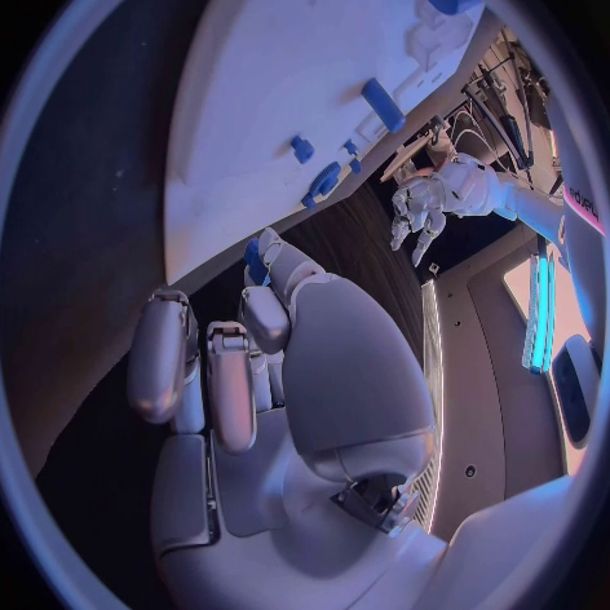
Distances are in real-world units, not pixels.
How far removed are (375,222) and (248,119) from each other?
7.417 ft

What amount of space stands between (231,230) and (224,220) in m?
0.03

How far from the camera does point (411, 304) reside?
1.98 metres

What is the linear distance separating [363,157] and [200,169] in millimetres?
379

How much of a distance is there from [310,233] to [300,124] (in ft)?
3.44

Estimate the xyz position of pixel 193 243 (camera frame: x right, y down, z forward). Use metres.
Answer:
(-0.100, -0.044, 0.133)

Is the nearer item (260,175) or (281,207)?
(260,175)

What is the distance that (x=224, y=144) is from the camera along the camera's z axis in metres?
0.06

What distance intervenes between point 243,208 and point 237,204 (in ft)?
0.05

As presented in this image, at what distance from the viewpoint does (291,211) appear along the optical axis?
0.29 metres

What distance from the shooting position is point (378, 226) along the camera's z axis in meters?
2.01

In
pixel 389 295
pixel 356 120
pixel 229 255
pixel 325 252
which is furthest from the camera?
pixel 389 295

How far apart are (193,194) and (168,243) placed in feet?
0.13

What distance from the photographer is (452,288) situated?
2.10m

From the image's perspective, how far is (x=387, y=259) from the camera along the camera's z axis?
1.85 metres

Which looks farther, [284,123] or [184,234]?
[184,234]

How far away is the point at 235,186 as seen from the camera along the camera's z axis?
0.390 ft

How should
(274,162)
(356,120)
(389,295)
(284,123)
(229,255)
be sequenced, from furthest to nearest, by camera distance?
(389,295) → (229,255) → (356,120) → (274,162) → (284,123)

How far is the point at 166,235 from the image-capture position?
98 millimetres

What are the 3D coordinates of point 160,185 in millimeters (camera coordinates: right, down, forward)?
(-81, -55, 69)

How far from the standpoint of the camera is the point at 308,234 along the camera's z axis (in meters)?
1.08

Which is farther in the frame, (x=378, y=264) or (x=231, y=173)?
(x=378, y=264)

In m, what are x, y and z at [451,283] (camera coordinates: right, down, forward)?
(2.307, -0.267, 2.180)
